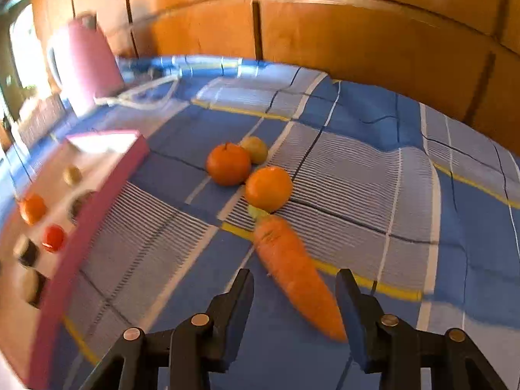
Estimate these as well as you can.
Horizontal direction for moving the carrot to the blue checked cloth at (464, 239)? (left/right)
=> right
is a 0.043 metres opening between the fingers too small for the carrot?
=> no
